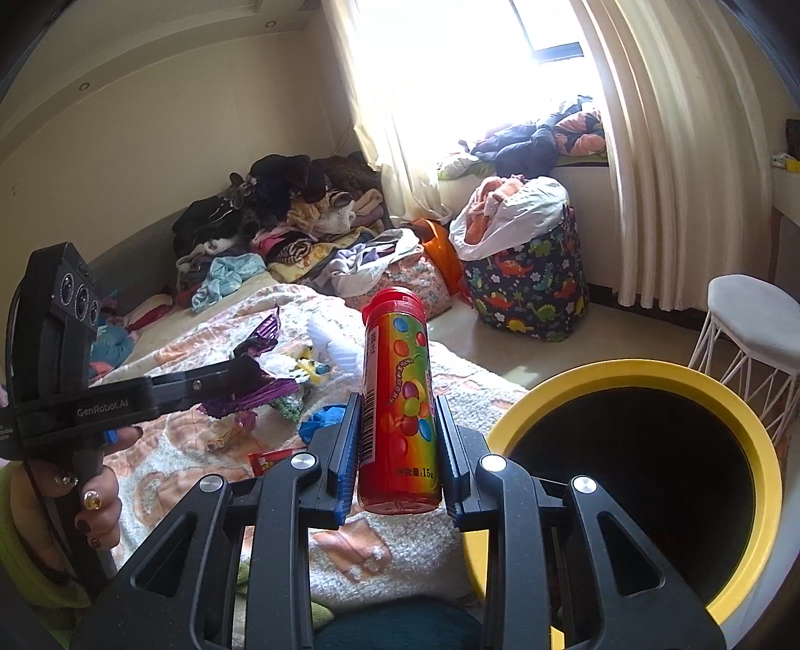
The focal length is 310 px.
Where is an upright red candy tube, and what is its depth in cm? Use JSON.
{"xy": [398, 395], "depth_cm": 10.2}
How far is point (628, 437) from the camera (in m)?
0.234
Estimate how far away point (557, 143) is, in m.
1.013
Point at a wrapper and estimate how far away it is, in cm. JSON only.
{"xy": [252, 397], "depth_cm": 16.0}
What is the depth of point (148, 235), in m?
1.654
